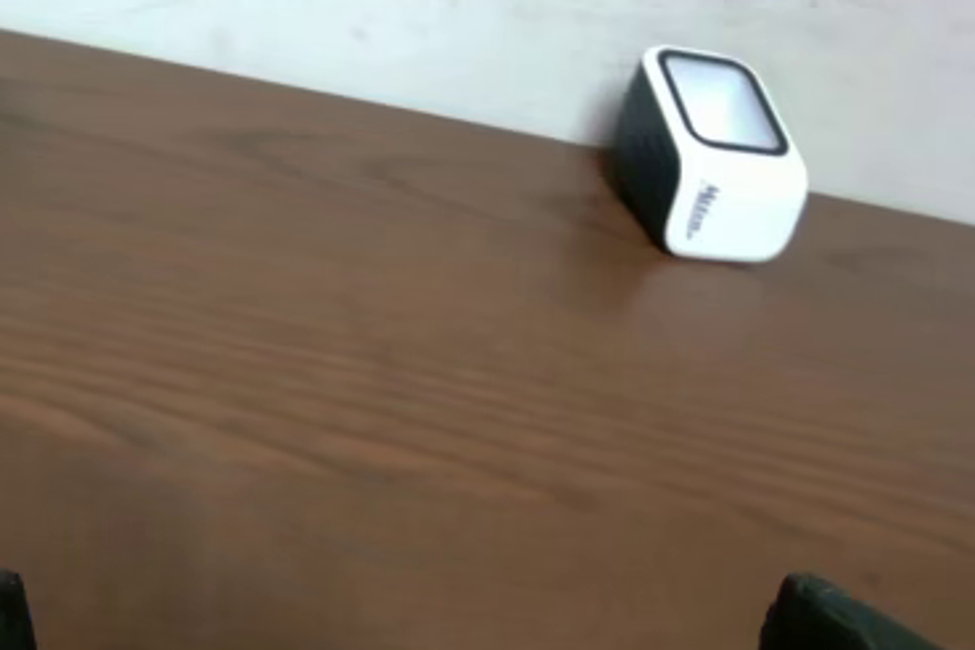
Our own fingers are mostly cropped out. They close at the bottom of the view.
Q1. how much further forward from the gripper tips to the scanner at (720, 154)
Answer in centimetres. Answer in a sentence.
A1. Projected onto the approach axis, the distance from the fingertips to the scanner at (720, 154) comes to 39.5 centimetres.

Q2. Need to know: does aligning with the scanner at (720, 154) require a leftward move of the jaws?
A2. No

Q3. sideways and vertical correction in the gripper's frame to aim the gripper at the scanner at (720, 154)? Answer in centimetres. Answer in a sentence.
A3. To center the scanner at (720, 154) on the tool axis, the gripper moves 18.2 centimetres to the right and 5.7 centimetres down.

